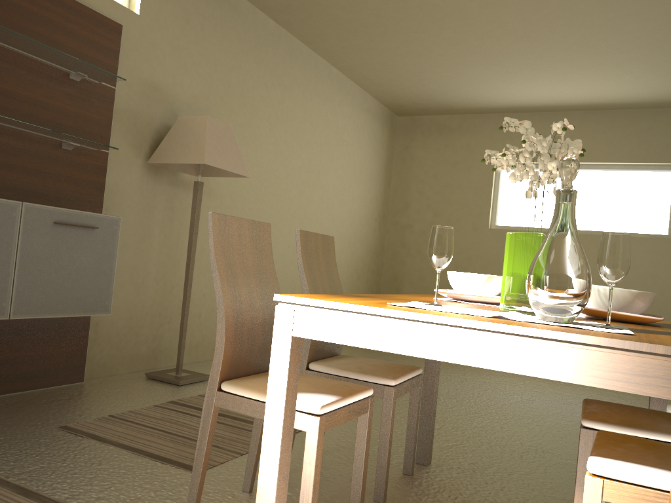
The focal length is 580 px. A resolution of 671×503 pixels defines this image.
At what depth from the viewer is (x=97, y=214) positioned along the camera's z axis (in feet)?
10.5

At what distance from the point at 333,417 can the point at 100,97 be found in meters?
2.72

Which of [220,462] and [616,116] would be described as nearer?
[220,462]

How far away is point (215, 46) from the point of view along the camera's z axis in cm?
452

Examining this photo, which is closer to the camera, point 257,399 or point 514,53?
point 257,399

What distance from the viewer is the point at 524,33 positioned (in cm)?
491

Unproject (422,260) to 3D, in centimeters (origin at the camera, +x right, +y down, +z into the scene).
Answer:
(115, 12, 766)

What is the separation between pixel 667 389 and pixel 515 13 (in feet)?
13.6

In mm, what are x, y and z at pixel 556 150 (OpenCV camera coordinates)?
(699, -318, 1837)

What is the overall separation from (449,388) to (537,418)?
859 mm

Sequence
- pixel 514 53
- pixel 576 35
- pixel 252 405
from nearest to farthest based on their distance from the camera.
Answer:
pixel 252 405
pixel 576 35
pixel 514 53

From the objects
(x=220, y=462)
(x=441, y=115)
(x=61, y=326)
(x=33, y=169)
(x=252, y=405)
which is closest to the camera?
(x=252, y=405)

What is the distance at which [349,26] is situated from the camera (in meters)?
5.14

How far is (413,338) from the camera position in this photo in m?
1.36

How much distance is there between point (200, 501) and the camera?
206cm

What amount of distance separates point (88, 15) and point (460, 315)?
10.2 ft

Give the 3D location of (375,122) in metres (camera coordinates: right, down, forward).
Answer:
(0.51, -1.63, 7.31)

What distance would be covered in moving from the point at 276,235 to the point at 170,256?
1410 millimetres

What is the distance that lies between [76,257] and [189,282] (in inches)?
38.4

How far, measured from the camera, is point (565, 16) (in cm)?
453

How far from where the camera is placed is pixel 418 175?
306 inches

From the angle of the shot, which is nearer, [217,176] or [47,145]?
[47,145]

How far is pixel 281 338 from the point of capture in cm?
152
